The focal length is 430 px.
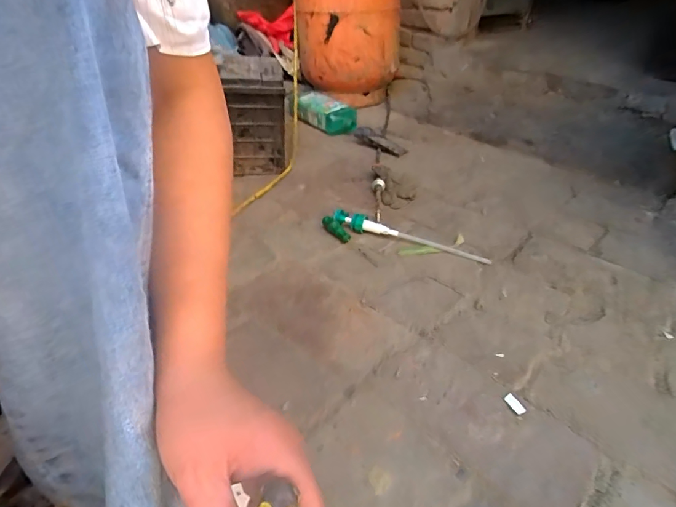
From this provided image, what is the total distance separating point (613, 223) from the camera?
2.507 ft

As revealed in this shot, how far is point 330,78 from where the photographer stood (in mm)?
1259

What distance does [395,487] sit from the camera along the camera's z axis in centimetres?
40.8

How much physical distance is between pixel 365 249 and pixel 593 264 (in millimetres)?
367

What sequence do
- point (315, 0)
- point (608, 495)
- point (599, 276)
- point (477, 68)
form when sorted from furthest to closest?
1. point (477, 68)
2. point (315, 0)
3. point (599, 276)
4. point (608, 495)

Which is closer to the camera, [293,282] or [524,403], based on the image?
[524,403]

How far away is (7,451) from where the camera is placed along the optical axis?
45.8cm

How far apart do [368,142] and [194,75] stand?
837mm

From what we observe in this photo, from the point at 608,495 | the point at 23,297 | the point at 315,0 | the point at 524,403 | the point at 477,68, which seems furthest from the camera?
the point at 477,68

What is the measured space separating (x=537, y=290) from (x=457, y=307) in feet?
0.415

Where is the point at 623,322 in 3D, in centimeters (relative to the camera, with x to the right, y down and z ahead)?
(38.8, 9.3, 57.3)

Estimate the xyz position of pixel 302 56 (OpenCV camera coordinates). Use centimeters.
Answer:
(-10.5, -60.1, 130.8)

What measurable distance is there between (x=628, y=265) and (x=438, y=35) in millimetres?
1193

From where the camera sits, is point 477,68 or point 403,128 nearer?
point 403,128

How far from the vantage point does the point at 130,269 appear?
8.71 inches

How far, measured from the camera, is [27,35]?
18.4cm

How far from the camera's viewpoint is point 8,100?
0.191m

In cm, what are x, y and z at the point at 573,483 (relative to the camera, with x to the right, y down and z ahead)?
(22.4, 21.8, 40.6)

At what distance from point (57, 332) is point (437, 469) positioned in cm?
35.0

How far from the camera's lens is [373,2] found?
1.177 metres

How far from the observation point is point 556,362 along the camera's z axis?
52.5 cm

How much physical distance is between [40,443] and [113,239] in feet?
0.574

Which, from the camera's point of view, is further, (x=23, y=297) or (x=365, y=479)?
(x=365, y=479)
